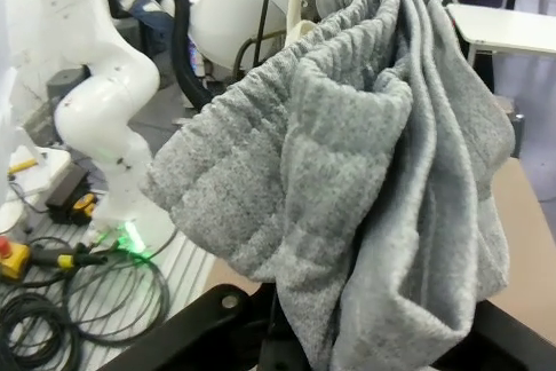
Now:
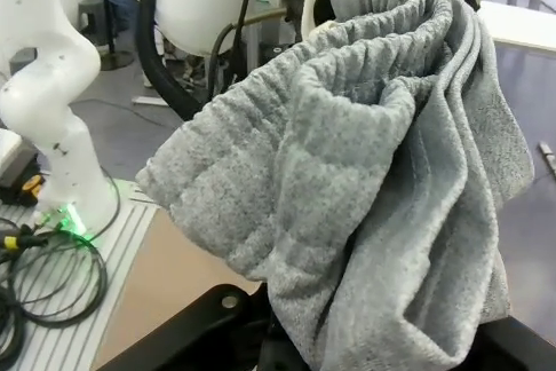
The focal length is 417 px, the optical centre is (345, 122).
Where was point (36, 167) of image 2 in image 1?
[86, 186]
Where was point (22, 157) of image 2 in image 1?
[72, 176]
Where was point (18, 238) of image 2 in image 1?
[74, 256]
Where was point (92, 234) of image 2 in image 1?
[151, 251]
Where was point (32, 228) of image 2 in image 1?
[88, 246]
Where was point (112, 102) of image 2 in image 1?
[151, 124]
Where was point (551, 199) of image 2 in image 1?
out of view
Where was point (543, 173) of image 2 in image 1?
out of view
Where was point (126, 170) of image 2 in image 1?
hidden
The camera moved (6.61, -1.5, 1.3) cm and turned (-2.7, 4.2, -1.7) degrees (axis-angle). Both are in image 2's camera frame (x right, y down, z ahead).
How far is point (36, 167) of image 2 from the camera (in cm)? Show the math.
Same point in image 1: (86, 186)
Lens distortion: too large to triangulate
Depth by eye ~ 85.7 cm
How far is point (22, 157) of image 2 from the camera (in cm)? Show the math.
Same point in image 1: (72, 176)
Lens distortion: too large to triangulate
Depth by eye ~ 84.4 cm
